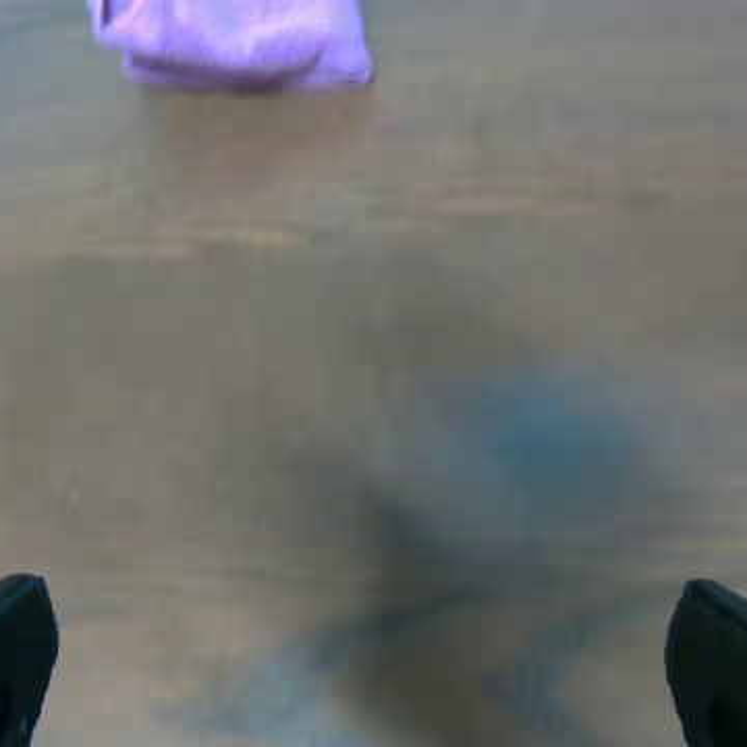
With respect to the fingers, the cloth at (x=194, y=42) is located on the left.
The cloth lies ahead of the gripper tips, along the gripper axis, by 343 millimetres.
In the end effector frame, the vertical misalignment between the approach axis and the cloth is 74 millimetres up.
